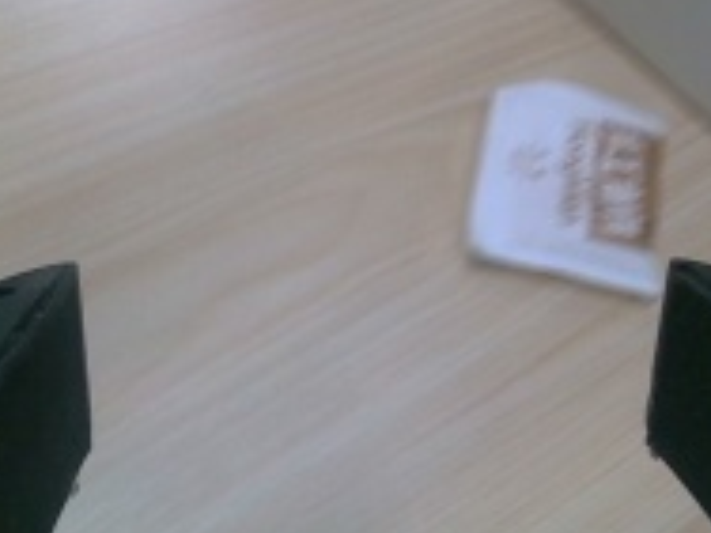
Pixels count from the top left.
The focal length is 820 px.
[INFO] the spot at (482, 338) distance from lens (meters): 0.199
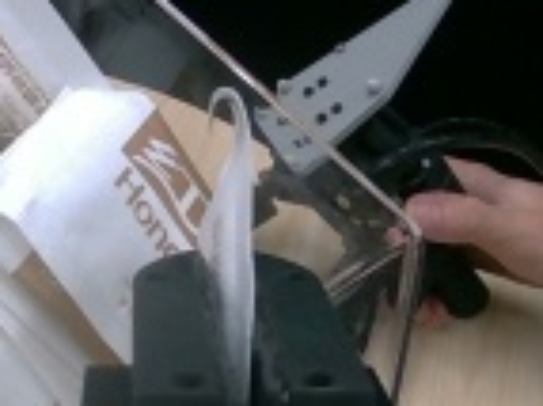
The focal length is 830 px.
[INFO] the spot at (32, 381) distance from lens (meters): 0.120
